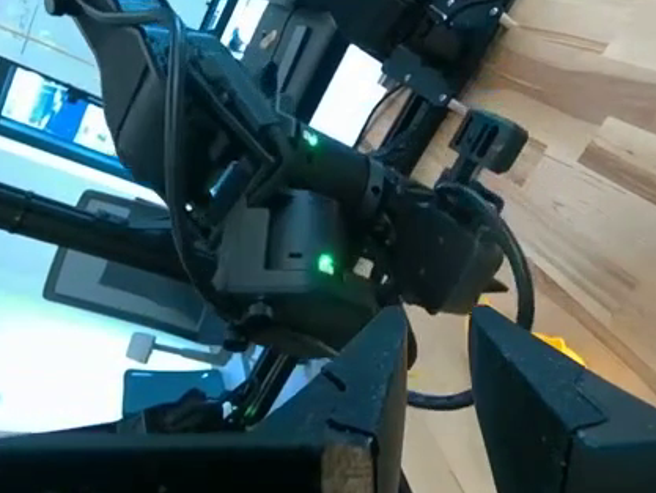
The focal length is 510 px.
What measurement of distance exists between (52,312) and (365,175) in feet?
8.873

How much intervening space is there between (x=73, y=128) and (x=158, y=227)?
9.459 ft

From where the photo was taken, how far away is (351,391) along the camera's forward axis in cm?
6.8

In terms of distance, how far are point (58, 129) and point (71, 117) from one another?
10.4 centimetres

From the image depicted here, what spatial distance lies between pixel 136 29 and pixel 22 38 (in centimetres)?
299.8

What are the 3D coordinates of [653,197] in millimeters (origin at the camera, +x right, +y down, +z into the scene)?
(230, -34, 333)

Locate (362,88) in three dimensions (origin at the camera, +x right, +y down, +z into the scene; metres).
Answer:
(0.059, -0.257, 0.830)

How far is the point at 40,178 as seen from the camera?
9.988 ft

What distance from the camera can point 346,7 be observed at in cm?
50.7

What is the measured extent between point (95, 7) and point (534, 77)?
1.259 feet

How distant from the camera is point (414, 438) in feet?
1.552

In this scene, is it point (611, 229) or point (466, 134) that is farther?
point (611, 229)

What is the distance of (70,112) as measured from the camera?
3046 mm

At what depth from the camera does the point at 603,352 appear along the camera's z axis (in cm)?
33.2

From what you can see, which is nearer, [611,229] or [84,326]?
[611,229]

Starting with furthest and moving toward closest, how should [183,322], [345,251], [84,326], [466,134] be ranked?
1. [84,326]
2. [183,322]
3. [466,134]
4. [345,251]

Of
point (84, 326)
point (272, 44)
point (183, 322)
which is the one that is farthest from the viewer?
point (84, 326)

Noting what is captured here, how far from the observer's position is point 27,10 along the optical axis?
267.5 centimetres

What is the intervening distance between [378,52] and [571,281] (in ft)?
1.070

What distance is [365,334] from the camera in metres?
0.089

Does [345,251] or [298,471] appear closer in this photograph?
[298,471]

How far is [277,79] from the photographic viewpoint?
102.8 centimetres

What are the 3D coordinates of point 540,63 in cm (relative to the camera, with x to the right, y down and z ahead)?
(21.1, -18.1, 48.1)
